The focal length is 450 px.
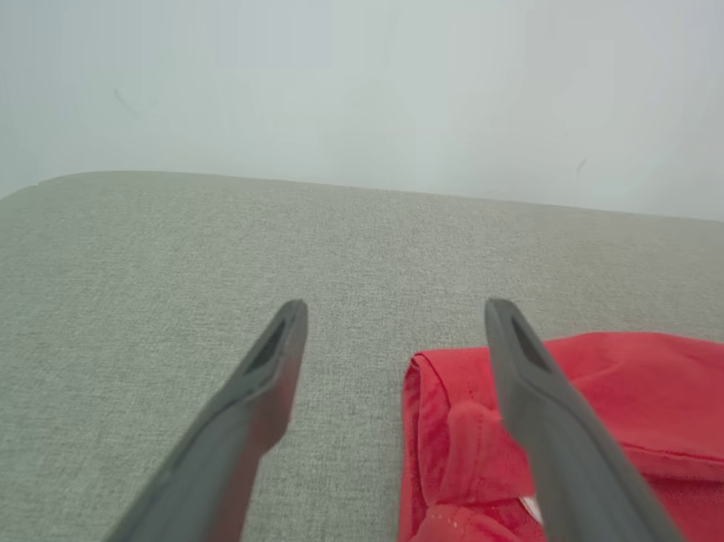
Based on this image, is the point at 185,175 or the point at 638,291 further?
the point at 185,175

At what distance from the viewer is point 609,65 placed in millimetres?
532

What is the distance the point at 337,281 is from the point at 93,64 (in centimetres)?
47.4

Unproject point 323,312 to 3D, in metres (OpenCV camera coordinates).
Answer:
(-0.021, 0.024, 0.255)

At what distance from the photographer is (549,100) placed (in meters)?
0.555

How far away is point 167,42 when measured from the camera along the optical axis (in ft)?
1.756

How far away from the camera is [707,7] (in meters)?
0.496

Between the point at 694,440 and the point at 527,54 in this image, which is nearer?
the point at 694,440

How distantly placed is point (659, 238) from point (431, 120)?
0.308m

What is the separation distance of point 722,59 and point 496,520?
2.149 ft

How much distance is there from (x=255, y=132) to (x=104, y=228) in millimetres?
294

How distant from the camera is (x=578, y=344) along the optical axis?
22.7 centimetres

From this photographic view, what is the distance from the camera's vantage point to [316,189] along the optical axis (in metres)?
0.423

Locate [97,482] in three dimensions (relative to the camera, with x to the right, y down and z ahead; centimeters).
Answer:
(-10.4, 8.3, 17.2)

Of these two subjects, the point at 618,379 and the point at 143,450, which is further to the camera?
the point at 618,379

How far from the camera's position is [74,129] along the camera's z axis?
58.2 cm

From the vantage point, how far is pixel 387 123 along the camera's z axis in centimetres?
57.6
